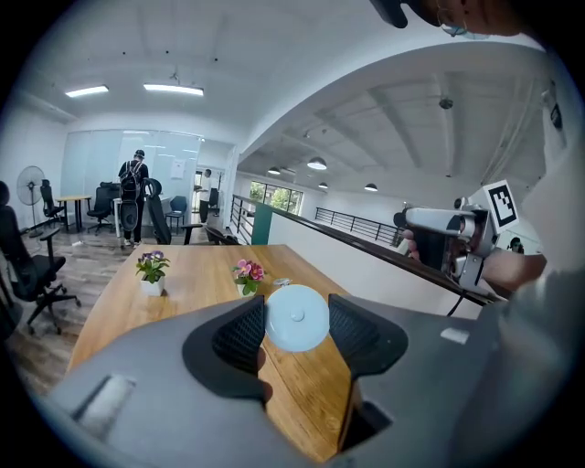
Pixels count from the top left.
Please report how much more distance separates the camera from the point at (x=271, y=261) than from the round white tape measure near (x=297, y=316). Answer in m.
0.69 m
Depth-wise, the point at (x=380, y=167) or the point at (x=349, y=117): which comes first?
The point at (x=349, y=117)
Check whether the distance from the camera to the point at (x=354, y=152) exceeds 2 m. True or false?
True
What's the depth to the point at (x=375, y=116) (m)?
2.46 m
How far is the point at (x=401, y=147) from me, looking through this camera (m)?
3.33 m
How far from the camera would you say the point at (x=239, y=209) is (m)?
3.07 m
